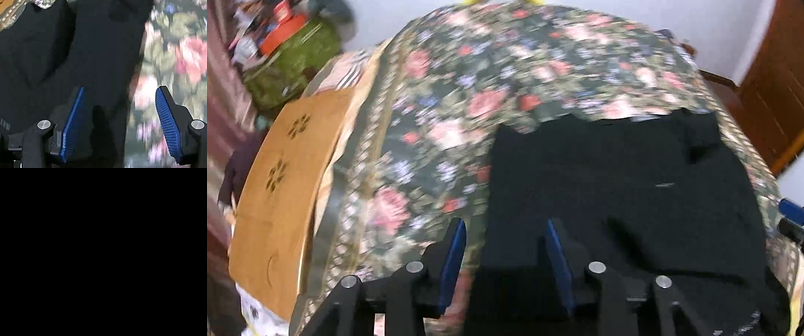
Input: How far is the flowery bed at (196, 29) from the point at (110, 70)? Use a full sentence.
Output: The 3D distance between the flowery bed at (196, 29) and the point at (110, 70) comes to 12.2 centimetres.
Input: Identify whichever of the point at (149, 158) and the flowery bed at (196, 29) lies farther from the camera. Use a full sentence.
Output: Between the point at (149, 158) and the flowery bed at (196, 29), the object deeper in the scene is the flowery bed at (196, 29).
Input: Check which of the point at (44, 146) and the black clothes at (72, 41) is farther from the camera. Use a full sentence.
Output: Looking at the point at (44, 146) and the black clothes at (72, 41), the one further back is the black clothes at (72, 41).
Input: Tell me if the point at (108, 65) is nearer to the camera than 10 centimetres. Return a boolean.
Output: false
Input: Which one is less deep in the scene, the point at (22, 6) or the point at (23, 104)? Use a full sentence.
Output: The point at (22, 6) and the point at (23, 104) differ in depth, and the closer of them is the point at (23, 104).
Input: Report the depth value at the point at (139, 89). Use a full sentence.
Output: The point at (139, 89) has a depth from the camera of 17.8 centimetres.
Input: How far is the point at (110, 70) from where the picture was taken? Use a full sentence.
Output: In camera coordinates, the point at (110, 70) has a depth of 17.1 centimetres.
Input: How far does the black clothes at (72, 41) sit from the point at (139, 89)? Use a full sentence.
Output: A straight line from the point at (139, 89) to the black clothes at (72, 41) would be 9.2 centimetres long.
